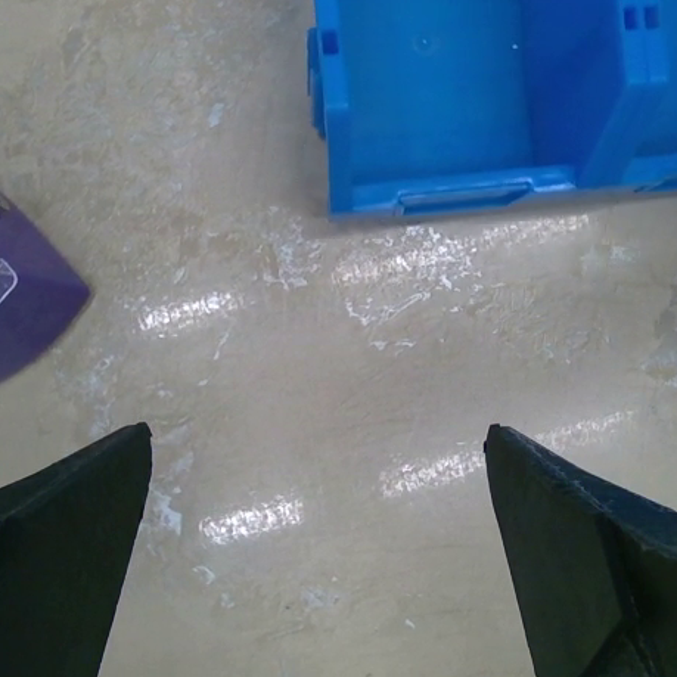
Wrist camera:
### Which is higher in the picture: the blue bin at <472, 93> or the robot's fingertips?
the blue bin at <472, 93>

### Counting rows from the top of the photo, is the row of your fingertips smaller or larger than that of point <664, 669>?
smaller

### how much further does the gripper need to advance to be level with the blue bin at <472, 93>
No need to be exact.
28 centimeters

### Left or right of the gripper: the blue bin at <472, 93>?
right

